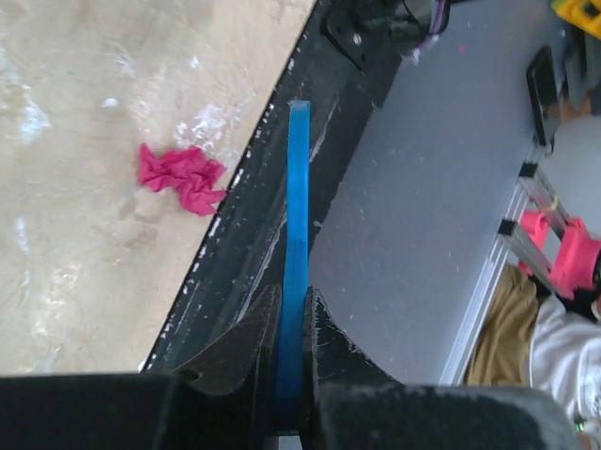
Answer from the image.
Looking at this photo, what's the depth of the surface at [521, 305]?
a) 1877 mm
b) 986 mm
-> b
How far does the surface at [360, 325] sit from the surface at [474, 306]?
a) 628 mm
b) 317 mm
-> b
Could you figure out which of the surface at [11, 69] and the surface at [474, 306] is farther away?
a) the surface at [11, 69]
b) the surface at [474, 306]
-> b
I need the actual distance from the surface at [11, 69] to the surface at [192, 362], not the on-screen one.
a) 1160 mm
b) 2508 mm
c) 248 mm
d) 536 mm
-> c
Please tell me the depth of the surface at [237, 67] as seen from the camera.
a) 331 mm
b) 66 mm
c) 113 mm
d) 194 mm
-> a
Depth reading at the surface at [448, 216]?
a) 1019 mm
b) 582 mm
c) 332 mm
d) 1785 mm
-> b
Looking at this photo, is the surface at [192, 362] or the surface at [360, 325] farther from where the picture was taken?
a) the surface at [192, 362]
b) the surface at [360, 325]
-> b
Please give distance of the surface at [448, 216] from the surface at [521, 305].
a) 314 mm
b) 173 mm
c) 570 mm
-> c
